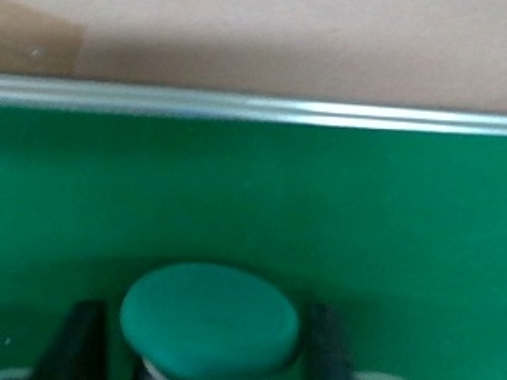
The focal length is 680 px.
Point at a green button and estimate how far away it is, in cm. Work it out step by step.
Pixel: (216, 328)
Edges: (122, 328), (298, 328)
Apparent span = 298 − 122 = 176 px
True span ≈ 3.5 cm
Distance from the camera = focal length × true span / apparent span = 680 × 3.5 / 176 = 13.5 cm
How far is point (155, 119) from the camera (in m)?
0.15
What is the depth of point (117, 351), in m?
0.16
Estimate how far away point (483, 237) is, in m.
0.16
